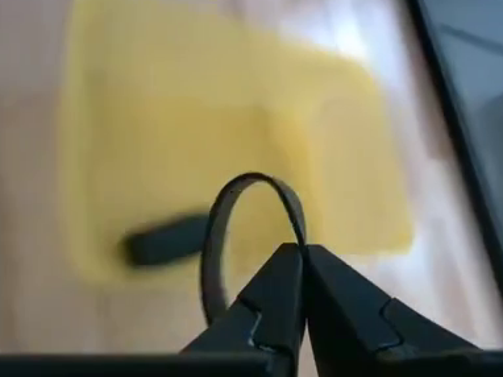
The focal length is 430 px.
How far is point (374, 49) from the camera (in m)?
0.409
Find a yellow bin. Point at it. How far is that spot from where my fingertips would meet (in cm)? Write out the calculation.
Where the fingertips would meet: pixel (312, 268), depth ≈ 10.9 cm
Yellow bin: pixel (203, 102), depth ≈ 27.3 cm
Forward = object depth − fingertip depth = 27.3 − 10.9 = 16.4 cm
Right of the fingertips ≈ -5.3 cm
Down from the fingertips ≈ -7.7 cm
Total distance = √(forward² + right² + down²) = √(16.4² + (-5.3)² + (-7.7)²) = 18.9 cm
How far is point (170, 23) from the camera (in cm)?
21.4
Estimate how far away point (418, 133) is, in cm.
40.9
